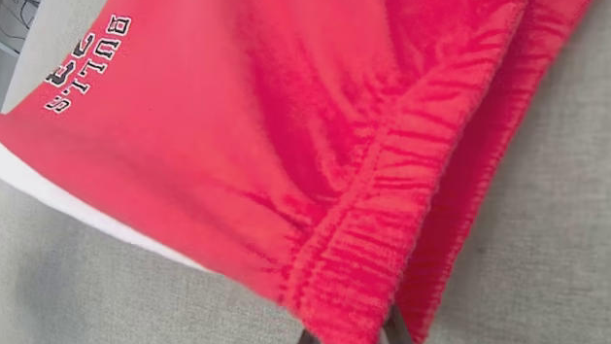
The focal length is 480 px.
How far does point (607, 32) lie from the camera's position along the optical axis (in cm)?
12.4

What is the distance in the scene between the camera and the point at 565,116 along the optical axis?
124 millimetres

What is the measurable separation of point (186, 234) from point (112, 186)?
0.139ft

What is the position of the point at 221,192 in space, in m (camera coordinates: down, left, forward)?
(0.007, 0.027, 0.156)

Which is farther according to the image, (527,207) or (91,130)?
(91,130)

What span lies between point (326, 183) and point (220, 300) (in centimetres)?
9.0

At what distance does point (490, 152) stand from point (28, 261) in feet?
1.14

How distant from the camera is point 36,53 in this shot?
1.699ft

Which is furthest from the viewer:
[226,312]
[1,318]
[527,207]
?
[1,318]

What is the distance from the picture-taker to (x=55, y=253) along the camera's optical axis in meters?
0.33

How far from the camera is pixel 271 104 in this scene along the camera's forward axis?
0.16 meters

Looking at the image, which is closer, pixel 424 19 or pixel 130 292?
pixel 424 19

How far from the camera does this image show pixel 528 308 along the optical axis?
0.12 metres

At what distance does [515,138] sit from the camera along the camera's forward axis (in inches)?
5.15

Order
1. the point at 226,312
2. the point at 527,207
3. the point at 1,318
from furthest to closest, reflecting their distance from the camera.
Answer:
the point at 1,318 > the point at 226,312 > the point at 527,207

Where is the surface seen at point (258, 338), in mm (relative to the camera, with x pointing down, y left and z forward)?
(65, 18, 181)

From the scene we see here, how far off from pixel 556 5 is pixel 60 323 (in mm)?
312

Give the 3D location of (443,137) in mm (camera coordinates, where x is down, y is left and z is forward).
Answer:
(-8, -33, 115)

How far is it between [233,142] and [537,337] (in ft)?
0.36

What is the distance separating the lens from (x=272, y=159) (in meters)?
0.15

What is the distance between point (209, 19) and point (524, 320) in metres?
0.15

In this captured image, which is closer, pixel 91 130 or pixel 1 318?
pixel 91 130

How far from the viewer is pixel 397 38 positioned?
147 millimetres
